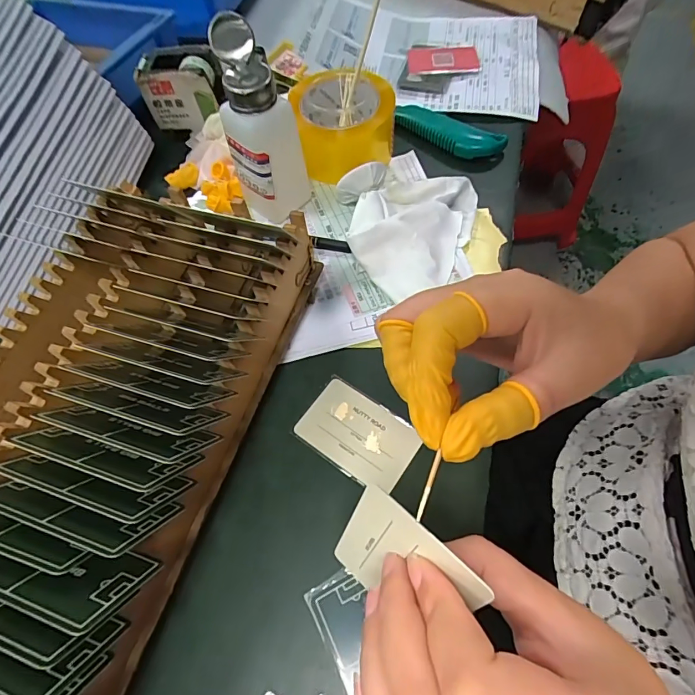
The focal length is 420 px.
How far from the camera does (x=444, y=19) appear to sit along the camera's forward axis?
0.556 meters

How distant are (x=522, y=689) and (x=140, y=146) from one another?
1.693 feet

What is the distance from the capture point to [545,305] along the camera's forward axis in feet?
0.564

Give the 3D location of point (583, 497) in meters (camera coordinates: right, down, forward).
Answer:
(0.204, 0.130, 0.362)

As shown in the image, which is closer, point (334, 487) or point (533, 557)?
point (334, 487)

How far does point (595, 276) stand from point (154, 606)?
1375mm

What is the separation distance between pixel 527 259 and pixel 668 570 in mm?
1090

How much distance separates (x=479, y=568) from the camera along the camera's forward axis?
155 millimetres

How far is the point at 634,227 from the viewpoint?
1.318 meters

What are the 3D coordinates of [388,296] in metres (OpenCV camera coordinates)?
(0.036, -0.044, 0.366)

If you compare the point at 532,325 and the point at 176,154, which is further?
the point at 176,154

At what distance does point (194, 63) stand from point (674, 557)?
59.6 centimetres

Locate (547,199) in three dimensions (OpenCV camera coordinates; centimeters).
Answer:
(59.3, -43.8, 123.9)

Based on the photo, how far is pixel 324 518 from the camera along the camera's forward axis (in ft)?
0.945

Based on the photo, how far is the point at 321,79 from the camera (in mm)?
418

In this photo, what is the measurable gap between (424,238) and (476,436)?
0.257 meters

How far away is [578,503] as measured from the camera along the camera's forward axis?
36.3 cm

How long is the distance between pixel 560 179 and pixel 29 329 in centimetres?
138.6

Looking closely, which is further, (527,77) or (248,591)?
(527,77)

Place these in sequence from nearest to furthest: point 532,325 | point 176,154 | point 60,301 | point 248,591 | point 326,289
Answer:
1. point 532,325
2. point 248,591
3. point 60,301
4. point 326,289
5. point 176,154

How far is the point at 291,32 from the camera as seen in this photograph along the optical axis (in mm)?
618

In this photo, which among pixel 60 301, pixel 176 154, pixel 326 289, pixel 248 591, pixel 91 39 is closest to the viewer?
pixel 248 591

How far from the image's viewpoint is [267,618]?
261 millimetres
